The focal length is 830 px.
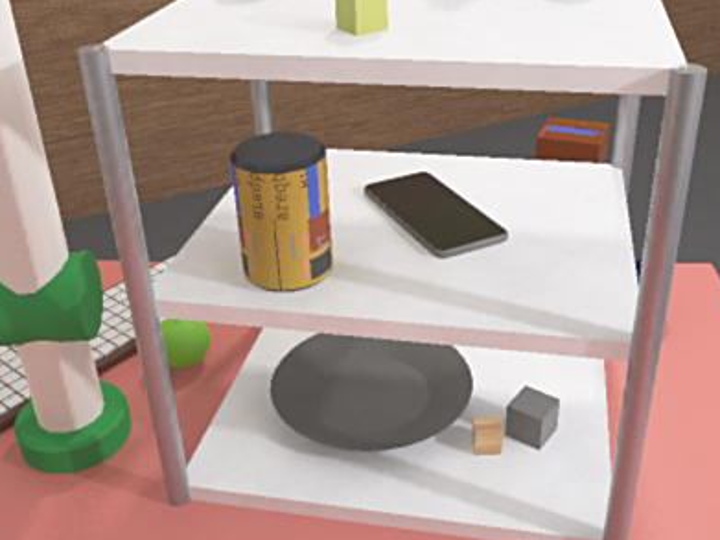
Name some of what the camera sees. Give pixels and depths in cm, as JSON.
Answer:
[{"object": "block", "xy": [533, 417], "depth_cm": 77.2}, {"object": "can", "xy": [282, 211], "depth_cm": 62.4}]

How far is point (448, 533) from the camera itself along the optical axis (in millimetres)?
728

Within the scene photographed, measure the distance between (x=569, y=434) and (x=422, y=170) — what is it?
11.78 inches

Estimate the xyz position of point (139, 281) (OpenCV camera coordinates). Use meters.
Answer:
(-0.170, 0.008, 0.647)

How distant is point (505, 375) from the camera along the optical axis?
0.884 metres

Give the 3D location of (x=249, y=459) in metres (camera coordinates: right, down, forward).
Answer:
(-0.103, 0.177, 0.793)

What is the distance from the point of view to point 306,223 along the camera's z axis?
0.636 m

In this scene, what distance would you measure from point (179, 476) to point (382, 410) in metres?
0.206

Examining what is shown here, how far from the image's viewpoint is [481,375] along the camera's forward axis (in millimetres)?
886

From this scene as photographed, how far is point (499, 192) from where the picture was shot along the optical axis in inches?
31.73

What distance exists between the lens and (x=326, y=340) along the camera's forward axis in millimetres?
923

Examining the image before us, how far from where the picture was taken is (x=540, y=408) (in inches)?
30.77

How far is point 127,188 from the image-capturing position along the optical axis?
60.9 centimetres
